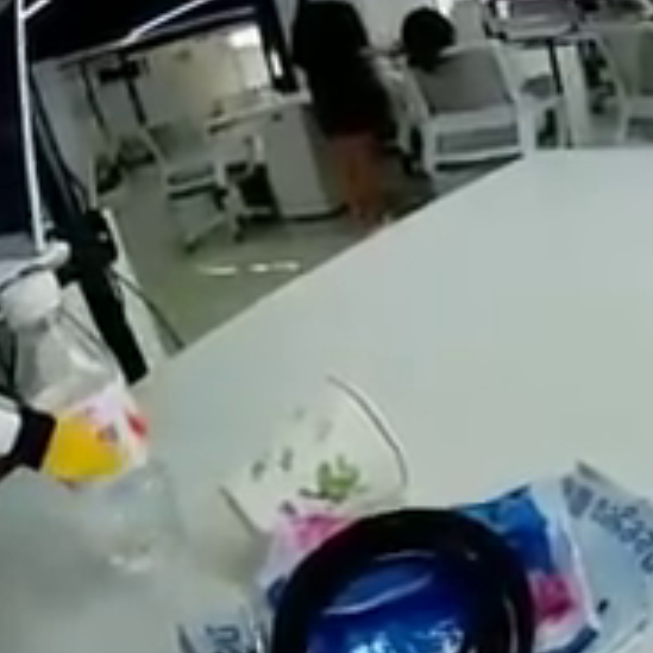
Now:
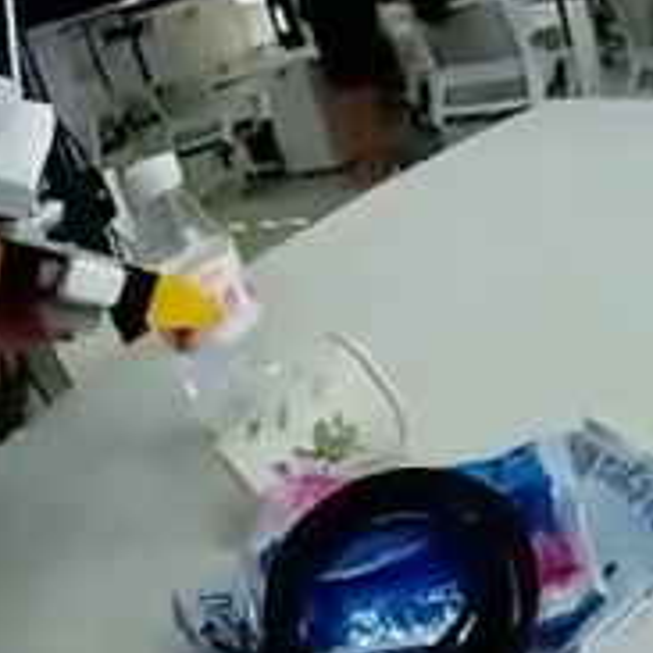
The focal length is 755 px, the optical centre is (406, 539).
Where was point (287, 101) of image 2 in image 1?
[281, 145]
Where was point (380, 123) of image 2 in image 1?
[372, 168]
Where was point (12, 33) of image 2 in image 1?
[22, 69]
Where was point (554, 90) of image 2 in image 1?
[545, 139]
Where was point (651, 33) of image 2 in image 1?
[640, 81]
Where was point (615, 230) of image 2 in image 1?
[606, 279]
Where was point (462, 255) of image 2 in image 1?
[456, 303]
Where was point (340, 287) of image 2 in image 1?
[337, 332]
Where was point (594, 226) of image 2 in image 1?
[585, 275]
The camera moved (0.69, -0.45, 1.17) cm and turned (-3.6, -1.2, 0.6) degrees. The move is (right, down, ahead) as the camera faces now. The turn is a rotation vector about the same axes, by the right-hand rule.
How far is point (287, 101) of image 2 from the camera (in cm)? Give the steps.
In image 1: (281, 145)
Lens distortion: too large to triangulate
Depth ~ 373.9 cm
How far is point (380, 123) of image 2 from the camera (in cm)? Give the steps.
In image 1: (372, 168)
Lens distortion: too large to triangulate
Depth ~ 326.5 cm
